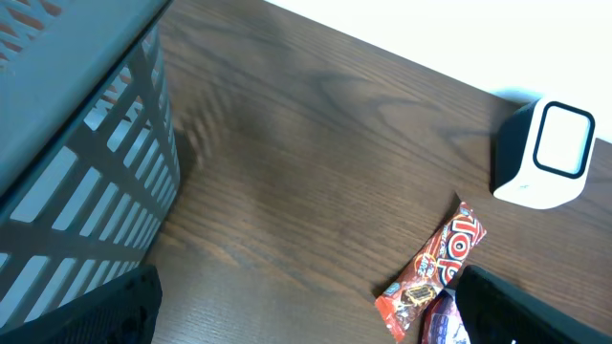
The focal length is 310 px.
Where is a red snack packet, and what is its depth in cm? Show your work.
Pixel: (434, 266)
Edges: (385, 323), (473, 215)
Size in the image = sqrt((473 - 385)^2 + (323 - 215)^2) = 139 px
Actual size: about 16.2 cm
Distance from the camera = focal length * actual size / size in the image = 310 * 16.2 / 139 = 36.1 cm
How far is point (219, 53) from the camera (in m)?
0.400
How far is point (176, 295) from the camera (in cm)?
30.3
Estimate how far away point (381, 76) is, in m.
0.440
